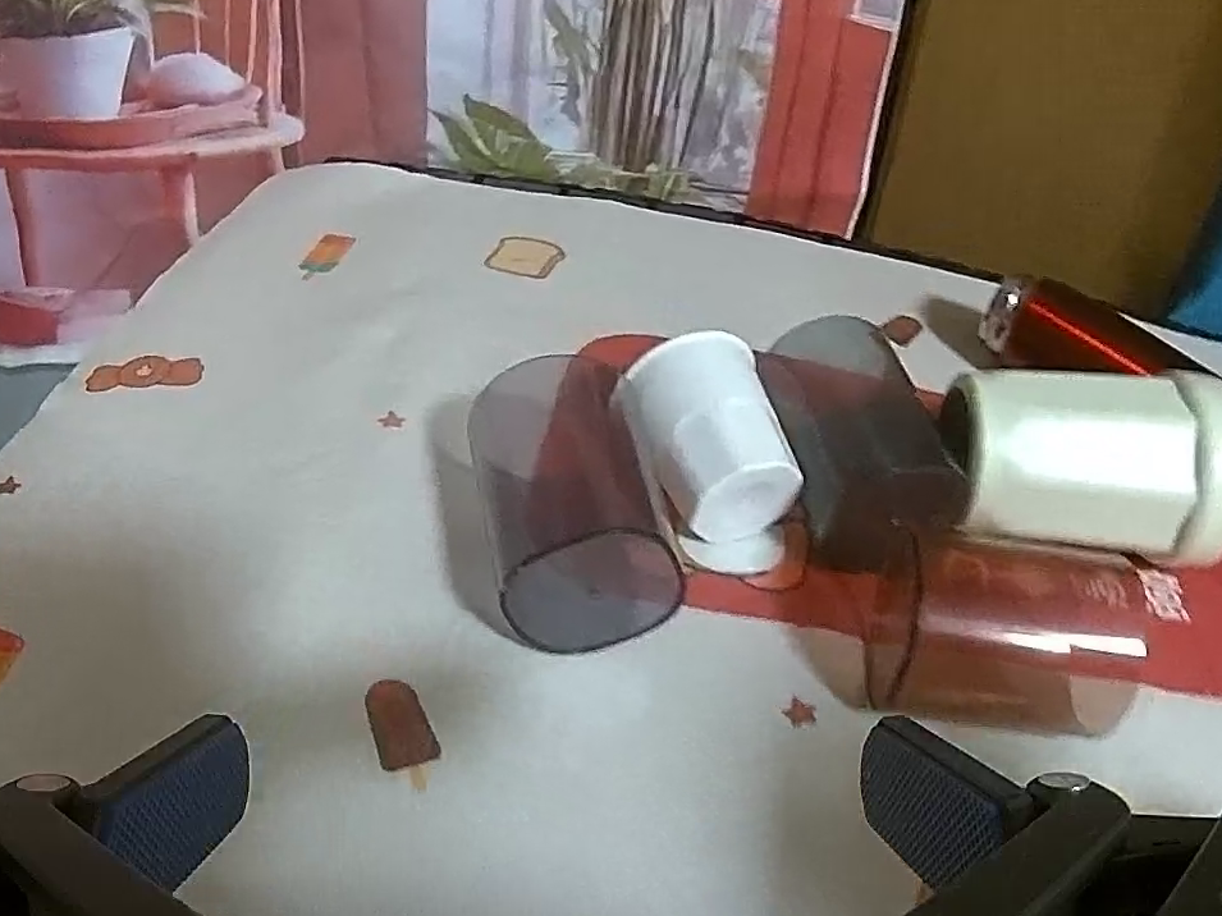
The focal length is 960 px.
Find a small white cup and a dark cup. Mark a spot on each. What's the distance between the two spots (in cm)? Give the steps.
Small white cup: at (714, 436), depth ≈ 35.5 cm
Dark cup: at (855, 436), depth ≈ 35.0 cm
Difference in the image plane ≈ 5.4 cm
Depth difference = 35.5 - 35.0 = 0.5 cm
Distance = sqrt(difference in the image plane^2 + depth difference^2) = sqrt(5.4^2 + 0.5^2) = 5.4 cm
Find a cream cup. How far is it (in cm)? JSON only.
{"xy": [1104, 468], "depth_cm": 34.2}
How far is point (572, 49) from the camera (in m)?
0.697
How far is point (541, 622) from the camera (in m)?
0.320
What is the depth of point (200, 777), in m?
0.116
